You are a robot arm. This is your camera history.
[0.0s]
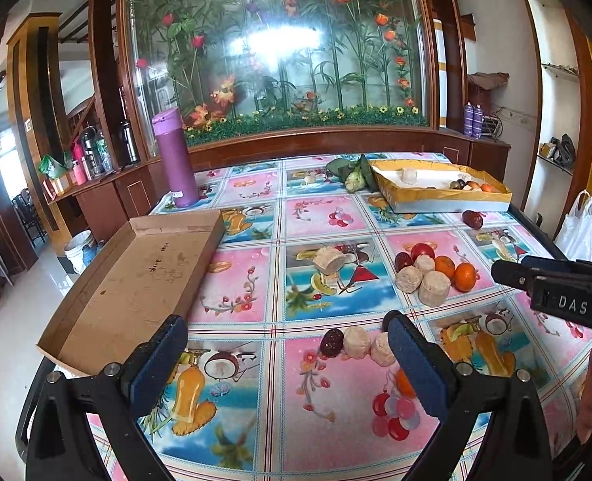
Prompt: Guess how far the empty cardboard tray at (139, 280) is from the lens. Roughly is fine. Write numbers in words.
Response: thirty centimetres

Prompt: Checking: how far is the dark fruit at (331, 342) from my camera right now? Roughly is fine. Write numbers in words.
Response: nineteen centimetres

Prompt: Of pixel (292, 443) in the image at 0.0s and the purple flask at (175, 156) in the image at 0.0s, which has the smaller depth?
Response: pixel (292, 443) in the image at 0.0s

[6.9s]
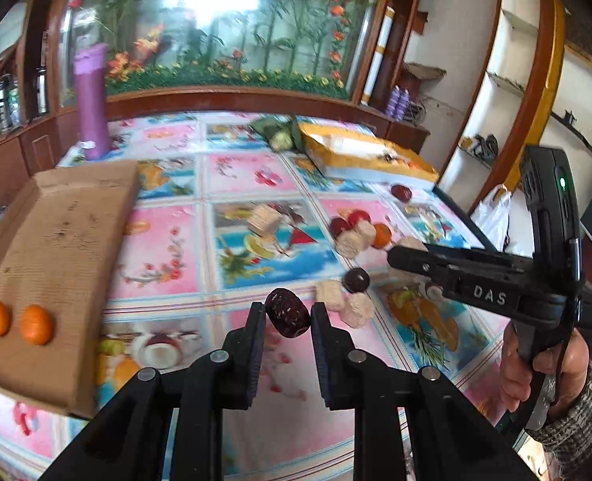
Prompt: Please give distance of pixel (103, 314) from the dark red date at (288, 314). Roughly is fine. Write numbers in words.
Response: sixteen centimetres

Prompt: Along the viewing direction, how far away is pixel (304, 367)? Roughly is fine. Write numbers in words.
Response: seventeen centimetres

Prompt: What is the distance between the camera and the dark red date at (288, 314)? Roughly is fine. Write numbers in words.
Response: twelve centimetres

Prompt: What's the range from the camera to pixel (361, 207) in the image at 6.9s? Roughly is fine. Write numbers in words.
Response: thirty-five centimetres

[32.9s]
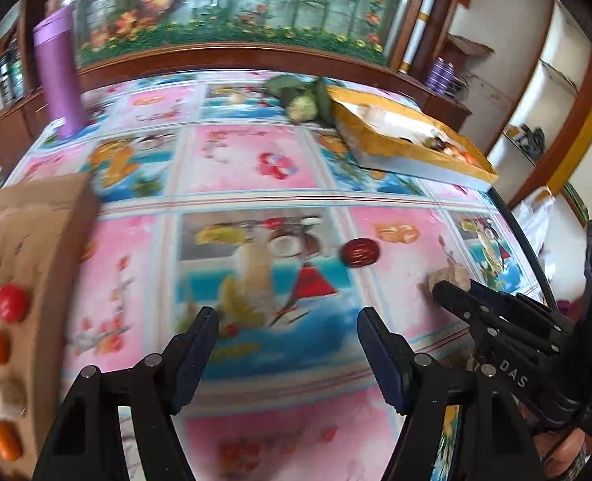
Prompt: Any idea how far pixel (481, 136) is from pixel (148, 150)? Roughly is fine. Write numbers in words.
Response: one hundred seventy centimetres

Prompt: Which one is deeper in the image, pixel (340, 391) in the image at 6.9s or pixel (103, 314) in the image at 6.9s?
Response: pixel (103, 314) in the image at 6.9s

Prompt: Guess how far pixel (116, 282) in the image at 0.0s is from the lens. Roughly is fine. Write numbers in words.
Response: thirty centimetres

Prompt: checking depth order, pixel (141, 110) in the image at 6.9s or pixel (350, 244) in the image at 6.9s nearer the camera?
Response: pixel (350, 244) in the image at 6.9s

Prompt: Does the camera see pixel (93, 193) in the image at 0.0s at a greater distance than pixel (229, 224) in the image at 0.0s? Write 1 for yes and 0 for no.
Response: 1

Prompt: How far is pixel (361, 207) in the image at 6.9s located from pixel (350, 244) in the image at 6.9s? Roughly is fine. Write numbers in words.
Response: twelve centimetres

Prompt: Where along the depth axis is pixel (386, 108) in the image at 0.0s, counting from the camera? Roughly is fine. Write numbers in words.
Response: one hundred twenty-four centimetres

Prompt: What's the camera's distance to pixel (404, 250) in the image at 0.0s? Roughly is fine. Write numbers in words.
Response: thirty-one centimetres

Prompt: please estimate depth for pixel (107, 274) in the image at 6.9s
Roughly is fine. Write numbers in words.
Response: seventeen centimetres

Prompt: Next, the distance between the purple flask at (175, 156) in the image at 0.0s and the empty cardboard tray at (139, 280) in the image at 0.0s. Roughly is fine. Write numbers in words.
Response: twenty-eight centimetres

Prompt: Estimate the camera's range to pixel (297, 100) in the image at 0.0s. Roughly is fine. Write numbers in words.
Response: one hundred twenty-two centimetres

